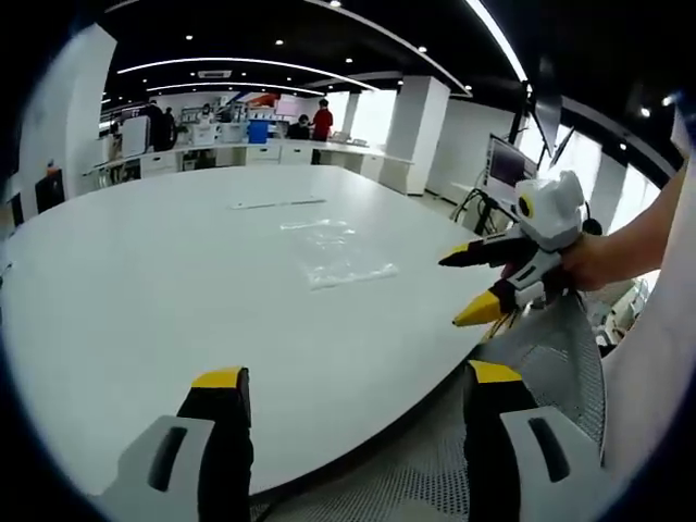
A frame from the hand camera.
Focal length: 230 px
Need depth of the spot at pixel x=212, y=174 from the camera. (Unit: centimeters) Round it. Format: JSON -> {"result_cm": 81}
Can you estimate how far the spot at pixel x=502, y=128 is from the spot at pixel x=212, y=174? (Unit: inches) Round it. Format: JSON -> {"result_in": 199}
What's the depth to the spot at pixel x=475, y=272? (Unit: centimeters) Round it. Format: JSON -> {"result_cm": 50}
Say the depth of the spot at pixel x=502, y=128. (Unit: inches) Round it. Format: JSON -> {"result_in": 135}
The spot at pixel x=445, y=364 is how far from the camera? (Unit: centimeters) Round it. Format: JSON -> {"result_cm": 26}
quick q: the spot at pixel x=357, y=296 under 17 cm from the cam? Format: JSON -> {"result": false}
